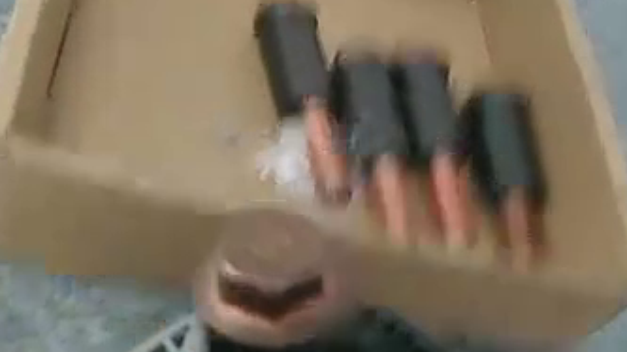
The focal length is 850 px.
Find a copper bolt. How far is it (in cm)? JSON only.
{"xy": [272, 290], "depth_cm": 11.6}
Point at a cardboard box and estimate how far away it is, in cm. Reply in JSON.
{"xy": [125, 106], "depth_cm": 25.4}
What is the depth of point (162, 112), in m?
0.256
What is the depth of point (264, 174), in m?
0.248
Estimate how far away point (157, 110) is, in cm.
25.6
